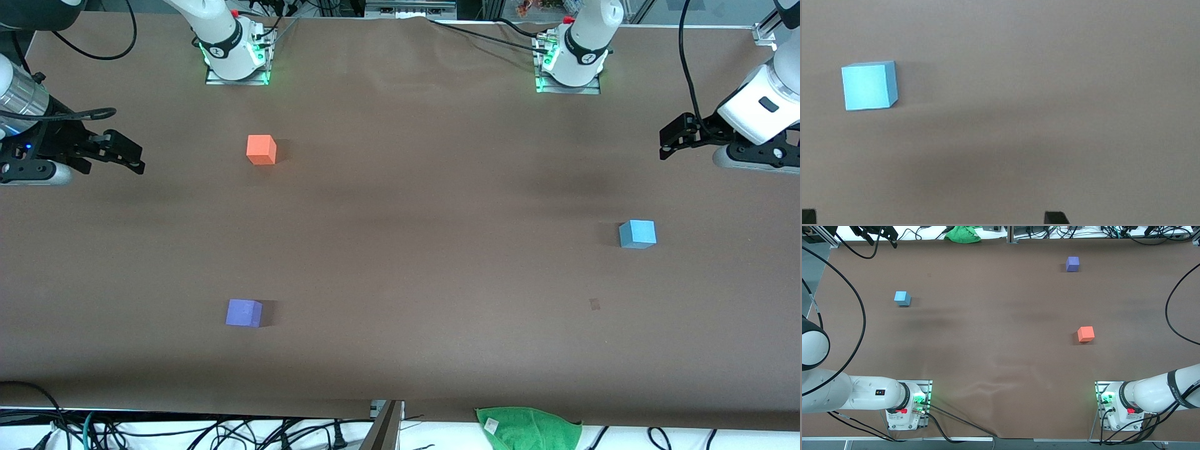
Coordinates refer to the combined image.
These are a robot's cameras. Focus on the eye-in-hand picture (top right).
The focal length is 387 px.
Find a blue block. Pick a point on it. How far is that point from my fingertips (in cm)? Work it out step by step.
Where the fingertips would meet: pixel (932, 218), depth ≈ 16.4 cm
Blue block: pixel (869, 85), depth ≈ 51.9 cm
Forward = object depth - fingertip depth = 51.9 - 16.4 = 35.5 cm
Right of the fingertips ≈ -10.7 cm
Down from the fingertips ≈ -4.6 cm
Straight-line distance = sqrt(forward^2 + right^2 + down^2) = sqrt(35.5^2 + (-10.7)^2 + (-4.6)^2) = 37.4 cm
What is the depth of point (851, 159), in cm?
59.6
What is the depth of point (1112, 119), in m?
0.571
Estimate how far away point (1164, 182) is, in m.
0.582
